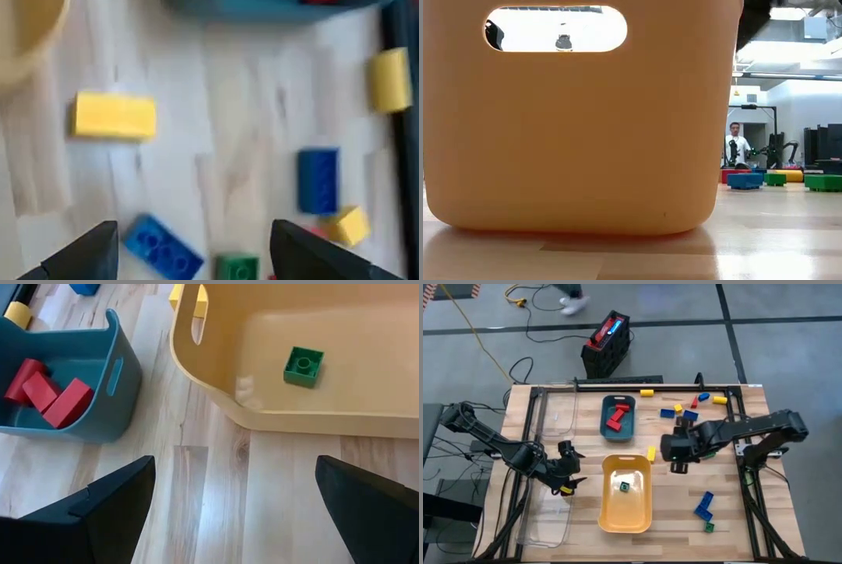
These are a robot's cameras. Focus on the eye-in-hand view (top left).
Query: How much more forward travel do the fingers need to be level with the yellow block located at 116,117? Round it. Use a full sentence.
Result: In the gripper's forward direction, the gap from the tips to the yellow block located at 116,117 measures 17 cm.
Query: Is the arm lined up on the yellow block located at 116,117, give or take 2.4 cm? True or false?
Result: False
